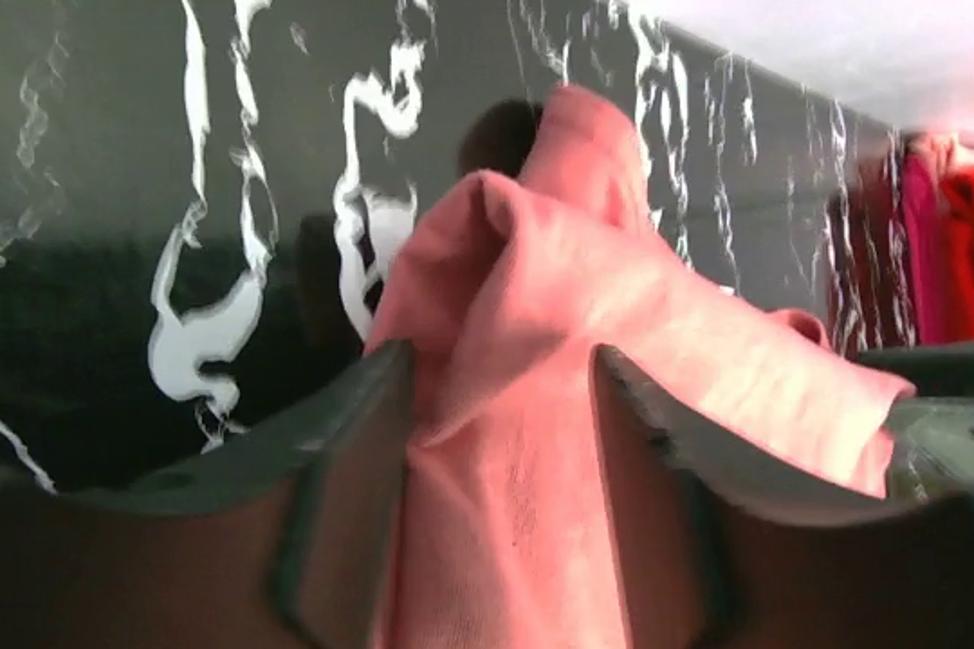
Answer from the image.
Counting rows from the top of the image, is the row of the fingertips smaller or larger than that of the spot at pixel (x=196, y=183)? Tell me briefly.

The row number is larger for the fingertips.

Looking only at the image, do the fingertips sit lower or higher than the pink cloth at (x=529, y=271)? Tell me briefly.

The fingertips are lower in the image.

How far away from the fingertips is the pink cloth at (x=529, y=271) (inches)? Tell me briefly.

Distance from the claw tips to the pink cloth at (x=529, y=271) is estimated at 1.0 inches.

